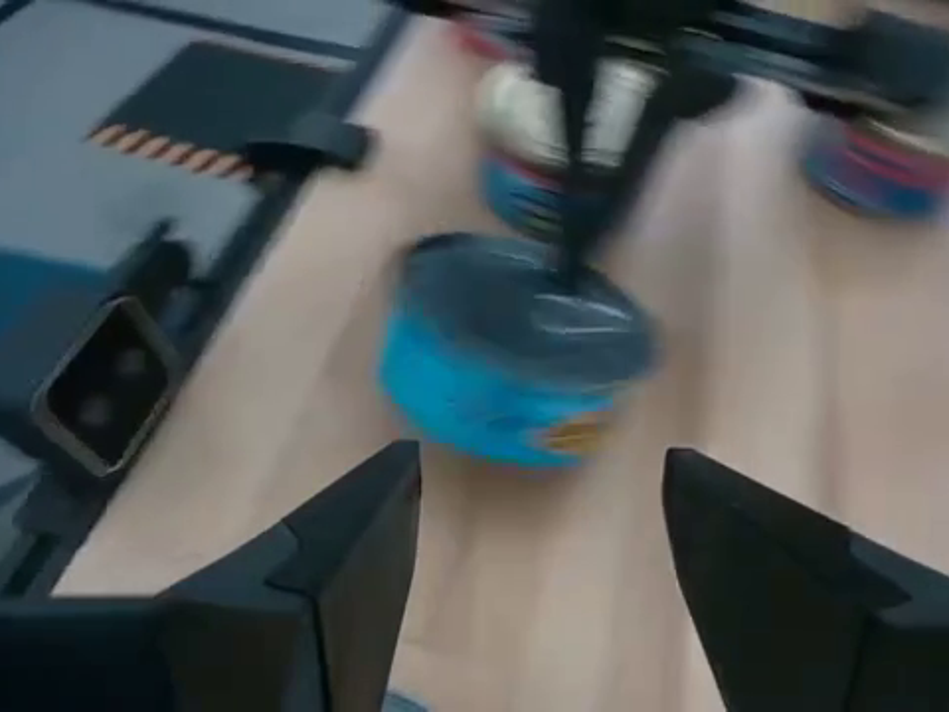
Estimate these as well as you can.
Q1. how far is the tin seen at (517, 366) in front of gripper along the direction its pointing
(in inches) No need to be exact.
A1. 3 inches.

Q2. Does the hand's line of travel pass the tin seen at (517, 366) at a distance of 1 inch or less?
A2. Yes.

